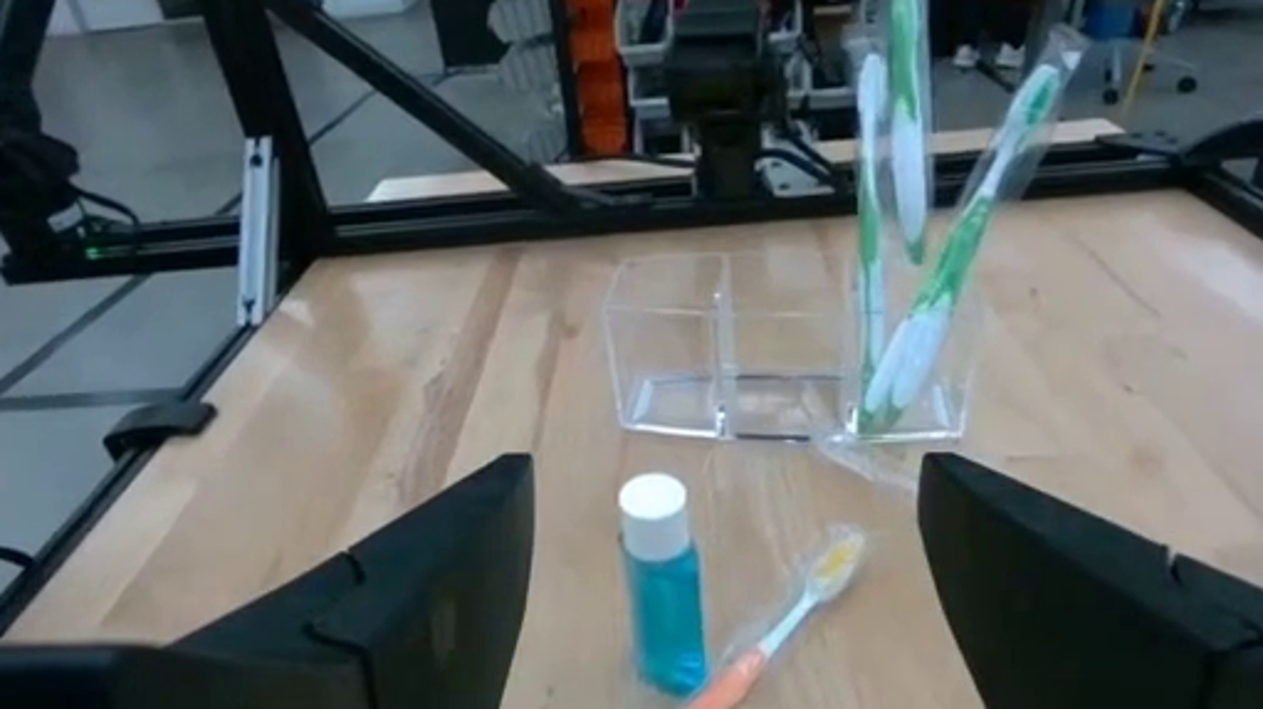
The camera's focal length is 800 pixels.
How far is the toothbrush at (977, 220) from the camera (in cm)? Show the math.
True size ≈ 18.6 cm
Opposite edges: (874, 428), (1054, 67)
Apparent size = sqrt((1054 - 874)^2 + (428 - 67)^2) = 403 px
Distance from the camera = focal length * true size / apparent size = 800 * 18.6 / 403 = 36.9 cm
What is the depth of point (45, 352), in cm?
220.1
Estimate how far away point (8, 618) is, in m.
0.357
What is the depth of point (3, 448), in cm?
184.0
